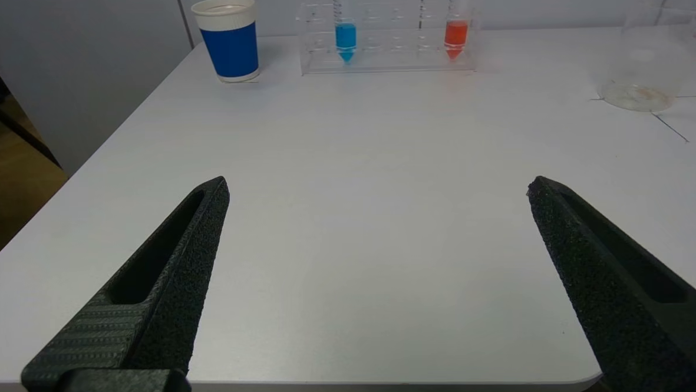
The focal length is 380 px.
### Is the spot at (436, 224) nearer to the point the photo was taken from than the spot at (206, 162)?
yep

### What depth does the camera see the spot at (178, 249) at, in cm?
8.8 centimeters

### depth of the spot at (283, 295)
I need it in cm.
25.4 centimeters

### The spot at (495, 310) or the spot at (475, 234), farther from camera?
the spot at (475, 234)

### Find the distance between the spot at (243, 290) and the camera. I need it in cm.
25.8 centimeters

